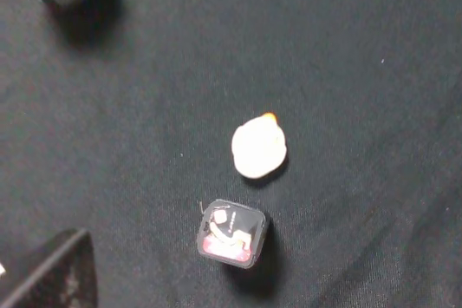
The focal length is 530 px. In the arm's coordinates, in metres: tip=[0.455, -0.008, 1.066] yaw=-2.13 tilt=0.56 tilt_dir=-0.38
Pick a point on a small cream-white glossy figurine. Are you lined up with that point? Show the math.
Small cream-white glossy figurine: at (258, 148)
Spot straight below the gripper: (311, 225)
Offset right in the picture ≈ -0.043 m
Offset up in the picture ≈ 0.063 m
Picture right, in the arm's axes = (cos(yaw), sin(yaw)) = (cos(-2.13), sin(-2.13)) = (-0.531, -0.848)
Picture up, in the arm's axes = (-sin(yaw), cos(yaw)) = (0.848, -0.531)
Move = offset right × picture right + offset up × picture up = -0.043 × (-0.531, -0.848) + 0.063 × (0.848, -0.531) = (0.076, 0.003) m
Target = tip + move = (0.455, -0.008) + (0.076, 0.003) = (0.531, -0.005) m
Length of the move = √(0.076² + 0.003²) = 0.076 m
Lined up (within 0.02 m)? 0.076 ≥ 0.02, so no
